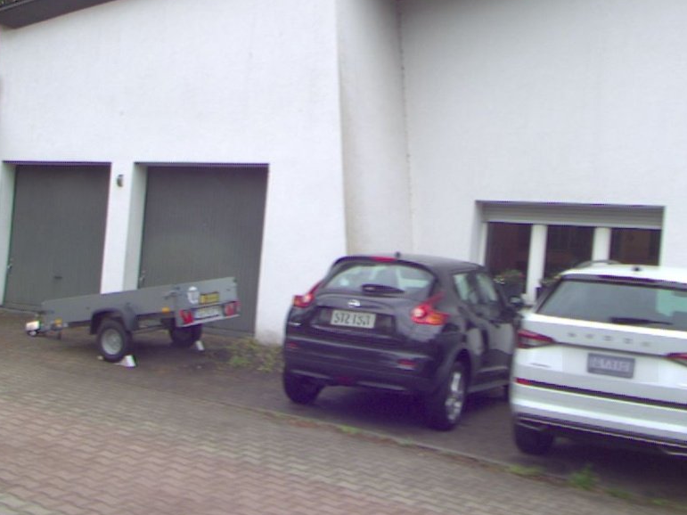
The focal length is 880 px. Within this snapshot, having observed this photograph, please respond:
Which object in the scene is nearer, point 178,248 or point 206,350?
point 206,350

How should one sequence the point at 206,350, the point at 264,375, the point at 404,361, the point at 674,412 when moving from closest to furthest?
the point at 674,412 < the point at 404,361 < the point at 264,375 < the point at 206,350

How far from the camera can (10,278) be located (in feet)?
46.5

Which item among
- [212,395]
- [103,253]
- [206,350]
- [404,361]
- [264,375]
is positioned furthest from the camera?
[103,253]

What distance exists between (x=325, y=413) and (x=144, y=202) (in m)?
5.78

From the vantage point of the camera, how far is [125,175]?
12.7 meters

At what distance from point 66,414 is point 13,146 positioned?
810cm

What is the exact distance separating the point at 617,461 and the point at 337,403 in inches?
111

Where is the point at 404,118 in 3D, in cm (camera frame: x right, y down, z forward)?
(87, -191, 1283)

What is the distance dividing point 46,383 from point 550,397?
4789 millimetres

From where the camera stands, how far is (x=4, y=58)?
14164 millimetres

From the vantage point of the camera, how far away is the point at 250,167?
12.1 m

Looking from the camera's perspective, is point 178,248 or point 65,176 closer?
point 178,248

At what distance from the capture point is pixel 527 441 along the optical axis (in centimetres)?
733

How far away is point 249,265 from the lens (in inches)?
473

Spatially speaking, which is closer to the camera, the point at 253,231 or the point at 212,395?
the point at 212,395

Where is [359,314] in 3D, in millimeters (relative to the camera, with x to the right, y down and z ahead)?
(145, 499, 7991)

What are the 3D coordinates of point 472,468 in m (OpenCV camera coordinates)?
(1.02, 1.61, 6.88)

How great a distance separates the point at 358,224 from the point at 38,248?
225 inches

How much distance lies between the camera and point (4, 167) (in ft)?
46.3

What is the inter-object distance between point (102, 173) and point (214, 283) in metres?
4.16

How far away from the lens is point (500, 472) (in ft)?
22.3

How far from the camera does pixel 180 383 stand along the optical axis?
9.12 metres
